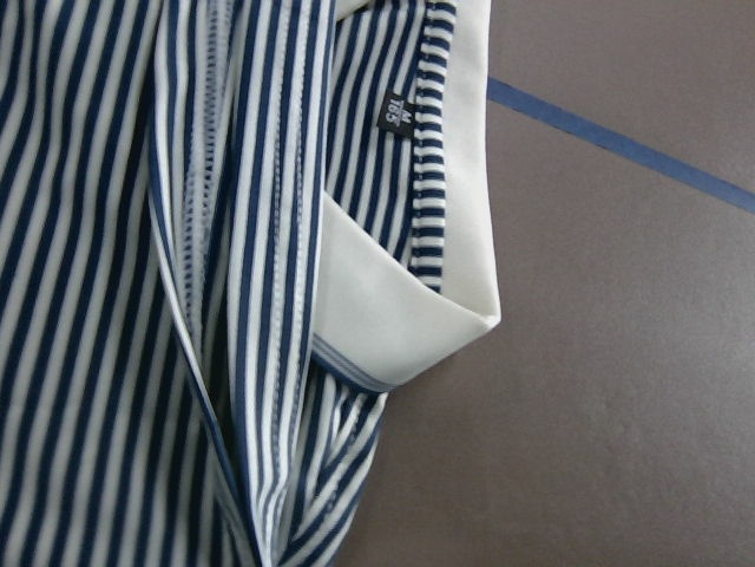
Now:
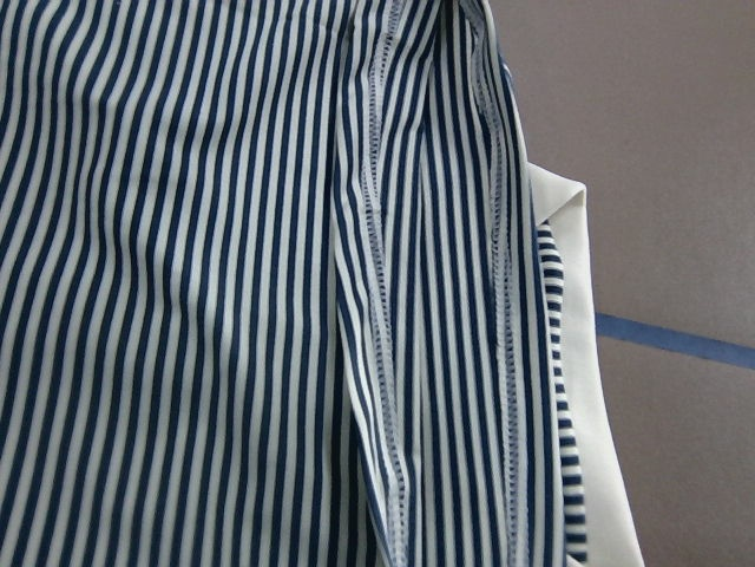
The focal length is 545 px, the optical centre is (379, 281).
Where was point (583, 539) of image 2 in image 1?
[439, 271]
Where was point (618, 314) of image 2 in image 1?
[515, 88]
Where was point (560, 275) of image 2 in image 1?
[452, 15]
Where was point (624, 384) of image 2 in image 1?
[512, 155]
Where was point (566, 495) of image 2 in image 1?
[427, 227]
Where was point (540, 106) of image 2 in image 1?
out of view
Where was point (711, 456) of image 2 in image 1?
[595, 241]
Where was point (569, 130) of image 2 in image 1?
out of view
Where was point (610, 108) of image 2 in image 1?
out of view
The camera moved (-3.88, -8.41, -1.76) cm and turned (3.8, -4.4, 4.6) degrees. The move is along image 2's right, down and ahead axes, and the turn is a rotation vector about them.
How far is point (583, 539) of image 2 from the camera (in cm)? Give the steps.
Same point in image 1: (439, 271)
Lens distortion: small
With the camera's turn undone = (439, 271) rotated by (-3.8, 4.4, -4.6) degrees = (482, 301)
Parallax in y = 301 - 539 = -238 px
Pixels from centre = 301 - 281 = 20 px
Depth = (focal length · move down - pixels from centre · move ahead) / parallax = (545 · (-8.41) - 20 · (-1.76)) / (-238) = (-4583.45 - (-35.2)) / (-238) = -4548.25 / (-238) = 19.1 cm
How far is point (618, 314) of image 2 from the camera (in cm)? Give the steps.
Same point in image 1: (515, 88)
Lens distortion: small
With the camera's turn undone = (515, 88) rotated by (-3.8, 4.4, -4.6) degrees = (542, 112)
Parallax in y = 112 - 314 = -202 px
Pixels from centre = 112 - 281 = -169 px
Depth = (focal length · move down - pixels from centre · move ahead) / parallax = (545 · (-8.41) - (-169) · (-1.76)) / (-202) = (-4583.45 - 297.44) / (-202) = -4880.89 / (-202) = 24.2 cm
